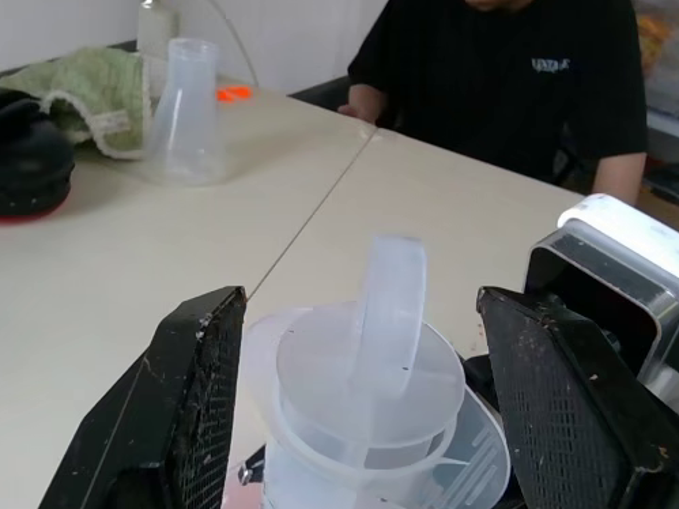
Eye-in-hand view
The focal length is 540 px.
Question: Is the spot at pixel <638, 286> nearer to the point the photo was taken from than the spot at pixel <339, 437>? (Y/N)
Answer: N

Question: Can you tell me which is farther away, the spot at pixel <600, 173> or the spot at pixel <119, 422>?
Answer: spot at pixel <600, 173>

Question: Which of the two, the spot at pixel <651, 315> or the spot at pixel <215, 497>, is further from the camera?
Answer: spot at pixel <651, 315>

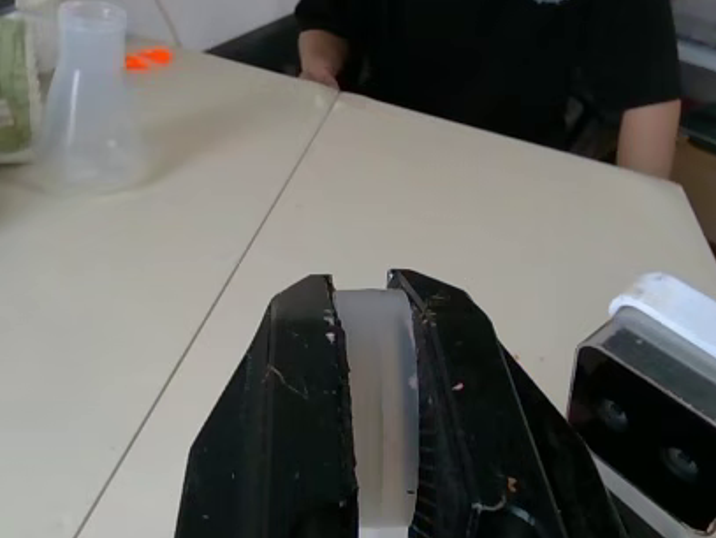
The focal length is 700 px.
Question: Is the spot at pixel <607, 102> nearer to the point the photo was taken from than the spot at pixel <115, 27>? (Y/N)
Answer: N

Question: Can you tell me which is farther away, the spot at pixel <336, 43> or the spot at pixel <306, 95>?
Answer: spot at pixel <336, 43>

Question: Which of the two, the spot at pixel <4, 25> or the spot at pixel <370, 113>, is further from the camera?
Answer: spot at pixel <370, 113>

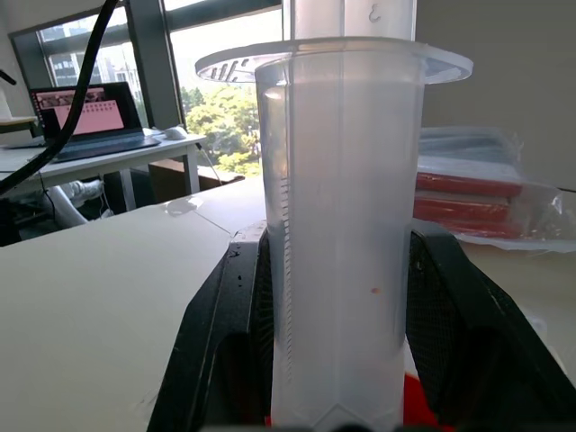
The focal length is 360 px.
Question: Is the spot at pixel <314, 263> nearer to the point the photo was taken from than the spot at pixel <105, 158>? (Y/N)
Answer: Y

